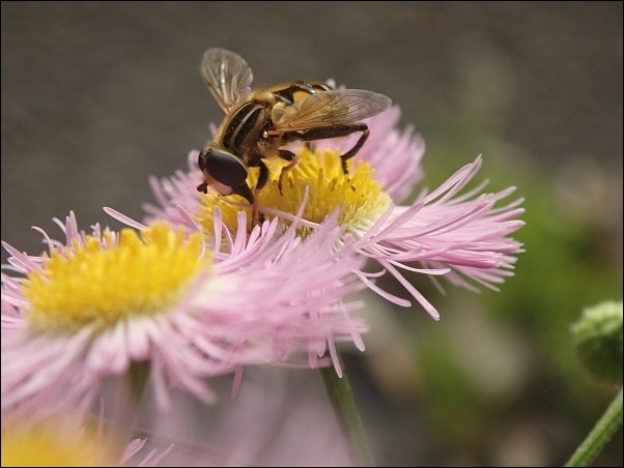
Q: Need the pink daisy flower at pixel x=375, y=212's length. Use cm. No need to be exact.
A: 2 cm
Q: Tell me the distance between the camera and the pink daisy flower at pixel x=375, y=212. Use cm. No need to be exact.
A: 9 cm
